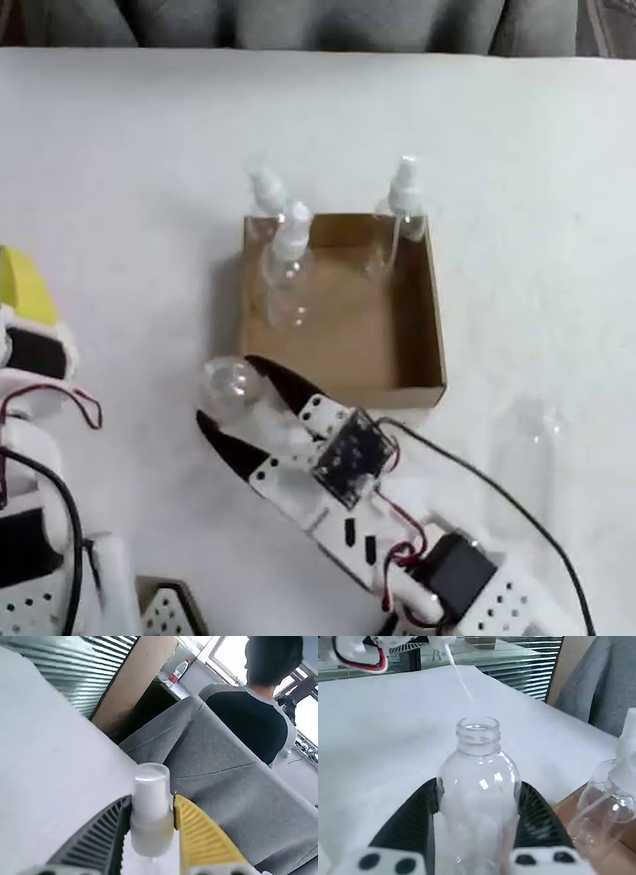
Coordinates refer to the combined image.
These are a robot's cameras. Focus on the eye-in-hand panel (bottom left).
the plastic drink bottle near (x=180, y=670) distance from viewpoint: 179.9 cm
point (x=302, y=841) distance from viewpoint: 49.0 cm
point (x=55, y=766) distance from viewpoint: 33.3 cm
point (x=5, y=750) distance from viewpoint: 30.3 cm
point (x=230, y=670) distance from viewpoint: 194.1 cm
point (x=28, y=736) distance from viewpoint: 34.7 cm
